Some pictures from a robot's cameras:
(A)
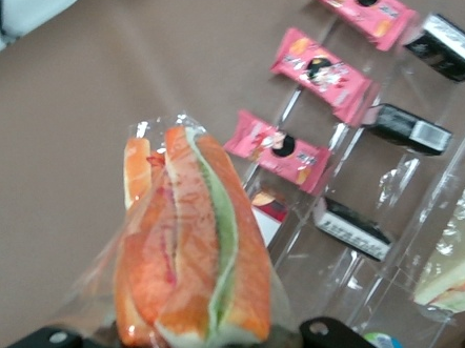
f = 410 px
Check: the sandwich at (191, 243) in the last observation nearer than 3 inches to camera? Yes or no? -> No.
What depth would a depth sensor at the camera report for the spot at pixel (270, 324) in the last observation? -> 4 inches.
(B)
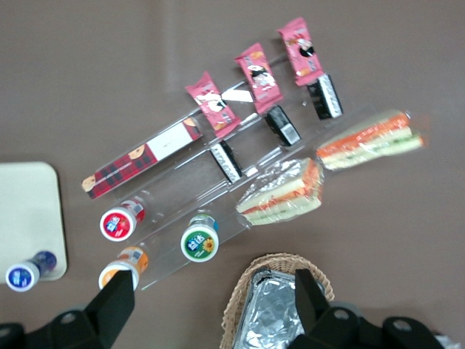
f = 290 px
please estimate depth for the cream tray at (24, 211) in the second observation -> 25 inches.
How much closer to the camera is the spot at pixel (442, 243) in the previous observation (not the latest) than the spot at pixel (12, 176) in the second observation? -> 10 inches.
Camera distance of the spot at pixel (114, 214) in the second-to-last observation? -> 23 inches.
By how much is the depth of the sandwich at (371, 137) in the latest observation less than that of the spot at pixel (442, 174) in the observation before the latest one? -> 4 inches.
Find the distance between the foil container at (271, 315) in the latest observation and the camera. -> 24 inches.
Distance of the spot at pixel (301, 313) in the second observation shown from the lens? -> 5 inches.
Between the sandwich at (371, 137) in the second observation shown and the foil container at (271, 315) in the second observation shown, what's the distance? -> 17 inches.
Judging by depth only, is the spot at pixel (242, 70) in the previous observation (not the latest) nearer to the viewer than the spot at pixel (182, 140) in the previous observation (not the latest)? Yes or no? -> No.
